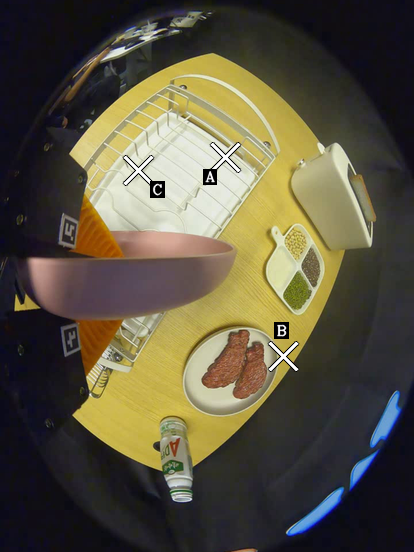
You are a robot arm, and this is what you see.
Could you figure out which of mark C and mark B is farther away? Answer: Mark B
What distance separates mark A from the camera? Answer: 29.8 centimetres
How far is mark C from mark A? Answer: 17.8 centimetres
